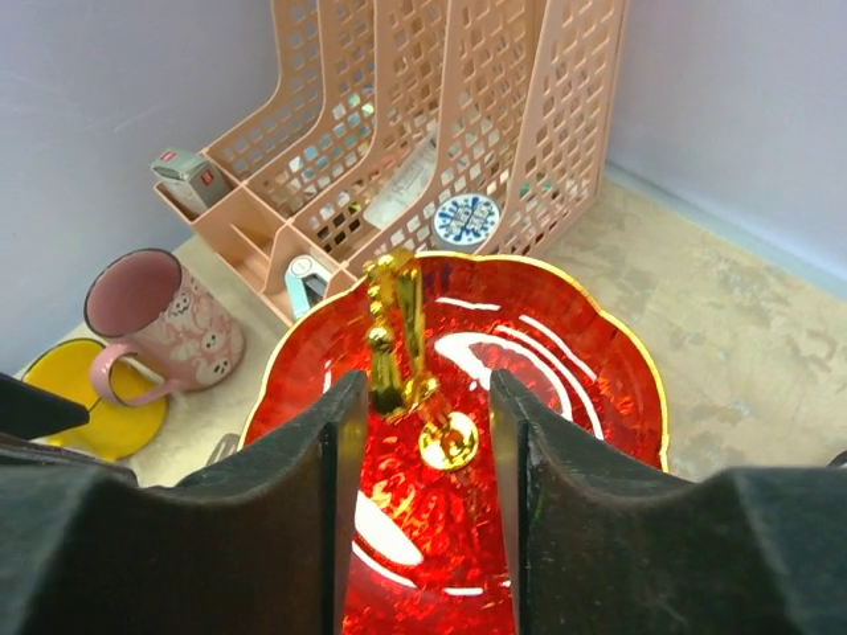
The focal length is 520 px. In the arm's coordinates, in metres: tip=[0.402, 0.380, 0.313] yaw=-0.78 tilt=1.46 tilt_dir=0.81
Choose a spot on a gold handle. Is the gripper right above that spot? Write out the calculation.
Gold handle: at (447, 442)
Spot straight below the gripper: (457, 453)
Error right in the image: about -0.004 m
Error up in the image: about 0.005 m
Image right, in the arm's axes = (cos(yaw), sin(yaw)) = (cos(-0.78), sin(-0.78)) = (0.711, -0.703)
Image up, in the arm's axes = (-sin(yaw), cos(yaw)) = (0.703, 0.711)
Move = error right * image right + error up * image up = -0.004 * (0.711, -0.703) + 0.005 * (0.703, 0.711) = (0.001, 0.006) m
Goal = tip + move = (0.402, 0.380) + (0.001, 0.006) = (0.403, 0.386) m
Length of the move = sqrt(0.001^2 + 0.006^2) = 0.006 m
Lined up (within 0.02 m)? 0.006 < 0.02, so yes
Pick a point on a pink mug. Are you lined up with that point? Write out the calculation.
Pink mug: at (192, 340)
Spot straight below the gripper: (457, 453)
Error right in the image: about -0.243 m
Error up in the image: about 0.159 m
Image right, in the arm's axes = (cos(yaw), sin(yaw)) = (cos(-0.78), sin(-0.78)) = (0.711, -0.703)
Image up, in the arm's axes = (-sin(yaw), cos(yaw)) = (0.703, 0.711)
Move = error right * image right + error up * image up = -0.243 * (0.711, -0.703) + 0.159 * (0.703, 0.711) = (-0.061, 0.284) m
Goal = tip + move = (0.402, 0.380) + (-0.061, 0.284) = (0.341, 0.664) m
Length of the move = sqrt((-0.061)^2 + 0.284^2) = 0.290 m
Lined up (within 0.02 m)? 0.290 >= 0.02, so no
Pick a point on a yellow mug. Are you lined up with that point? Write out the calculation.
Yellow mug: at (115, 430)
Spot straight below the gripper: (457, 453)
Error right in the image: about -0.316 m
Error up in the image: about 0.093 m
Image right, in the arm's axes = (cos(yaw), sin(yaw)) = (cos(-0.78), sin(-0.78)) = (0.711, -0.703)
Image up, in the arm's axes = (-sin(yaw), cos(yaw)) = (0.703, 0.711)
Move = error right * image right + error up * image up = -0.316 * (0.711, -0.703) + 0.093 * (0.703, 0.711) = (-0.159, 0.288) m
Goal = tip + move = (0.402, 0.380) + (-0.159, 0.288) = (0.243, 0.668) m
Length of the move = sqrt((-0.159)^2 + 0.288^2) = 0.329 m
Lined up (within 0.02 m)? 0.329 >= 0.02, so no
